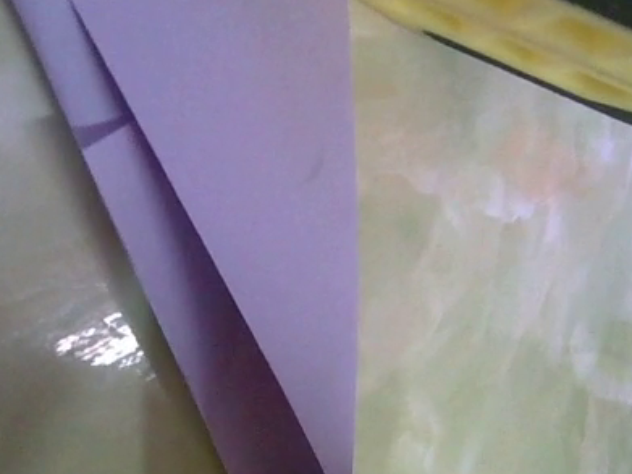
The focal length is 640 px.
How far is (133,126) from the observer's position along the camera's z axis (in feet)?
0.208

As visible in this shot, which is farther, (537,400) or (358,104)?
(537,400)

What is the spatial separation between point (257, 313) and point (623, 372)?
0.589ft

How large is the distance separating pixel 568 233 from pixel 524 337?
0.100 feet

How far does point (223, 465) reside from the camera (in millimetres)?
78

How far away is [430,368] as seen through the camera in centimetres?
11.5

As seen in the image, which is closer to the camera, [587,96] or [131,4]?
[131,4]

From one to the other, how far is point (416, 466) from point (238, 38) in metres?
0.082

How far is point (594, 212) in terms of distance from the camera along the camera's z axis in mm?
168

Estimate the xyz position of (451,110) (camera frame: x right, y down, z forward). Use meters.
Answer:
(0.023, -0.021, 0.109)

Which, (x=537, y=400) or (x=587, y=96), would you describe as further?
(x=537, y=400)

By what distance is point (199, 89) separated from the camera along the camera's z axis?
6.8 centimetres

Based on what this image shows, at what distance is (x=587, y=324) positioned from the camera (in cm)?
17.5

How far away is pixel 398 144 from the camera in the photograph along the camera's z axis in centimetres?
9.9

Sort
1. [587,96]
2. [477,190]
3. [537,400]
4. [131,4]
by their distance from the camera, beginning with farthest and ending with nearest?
[537,400] → [477,190] → [587,96] → [131,4]

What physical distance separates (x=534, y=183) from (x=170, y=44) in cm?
9.5

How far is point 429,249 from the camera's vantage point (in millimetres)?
109

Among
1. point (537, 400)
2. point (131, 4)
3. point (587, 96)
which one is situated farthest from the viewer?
point (537, 400)

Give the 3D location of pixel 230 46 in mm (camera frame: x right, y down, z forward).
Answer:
(-9, -21, 71)

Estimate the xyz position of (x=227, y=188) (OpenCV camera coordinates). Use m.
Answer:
(-0.010, -0.005, 0.071)

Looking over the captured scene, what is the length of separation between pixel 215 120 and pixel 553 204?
10.2 cm

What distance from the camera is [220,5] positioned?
7.0cm
